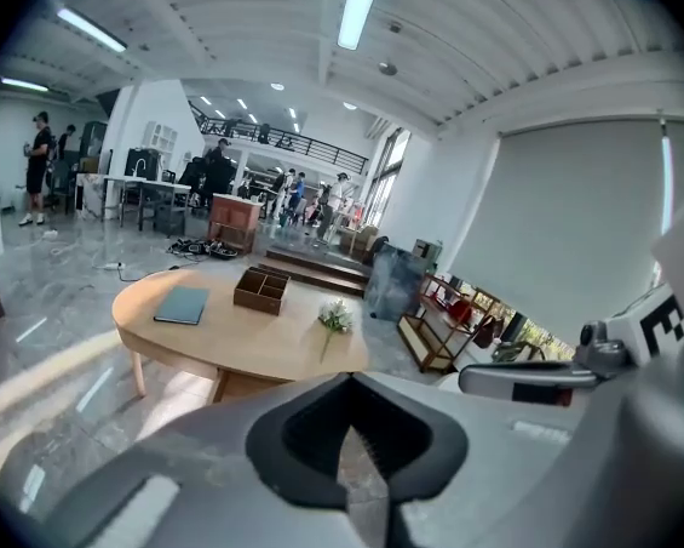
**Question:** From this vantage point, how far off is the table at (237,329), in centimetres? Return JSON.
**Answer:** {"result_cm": 55}

